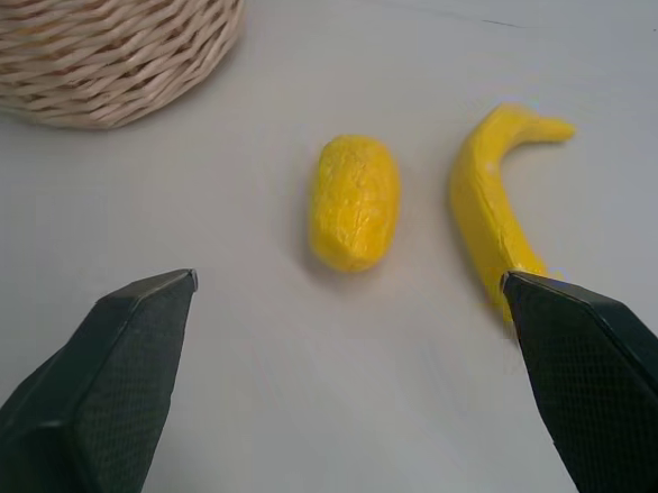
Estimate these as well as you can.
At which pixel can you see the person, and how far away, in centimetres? No person in this image
